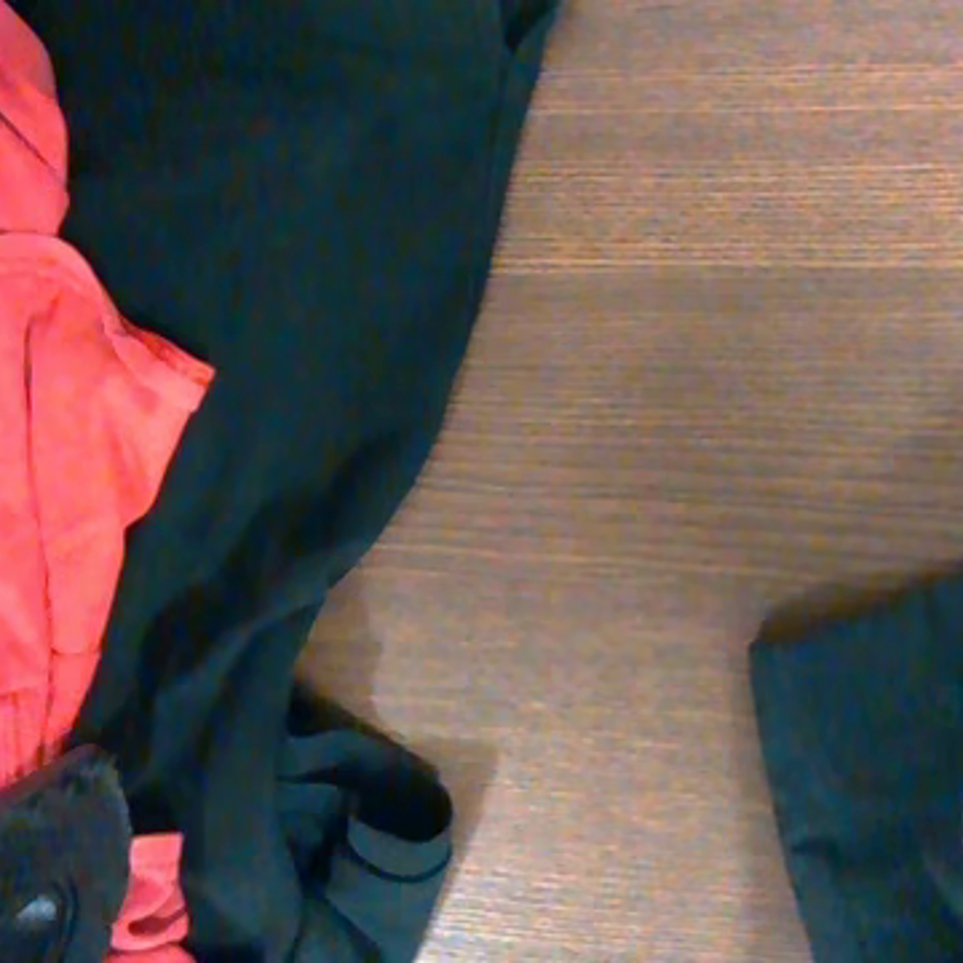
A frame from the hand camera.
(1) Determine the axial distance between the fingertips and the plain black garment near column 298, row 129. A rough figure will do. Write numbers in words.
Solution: twenty-four centimetres
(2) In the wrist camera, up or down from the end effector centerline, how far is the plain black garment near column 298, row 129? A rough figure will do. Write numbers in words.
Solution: up: five centimetres
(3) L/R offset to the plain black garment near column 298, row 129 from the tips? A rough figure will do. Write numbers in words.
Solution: left: nine centimetres
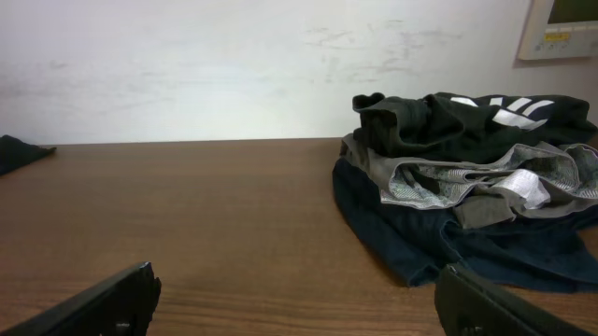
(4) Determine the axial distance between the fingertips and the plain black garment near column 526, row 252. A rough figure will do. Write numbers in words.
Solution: seventeen centimetres
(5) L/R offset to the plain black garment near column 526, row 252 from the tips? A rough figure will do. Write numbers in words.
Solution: right: twenty-three centimetres
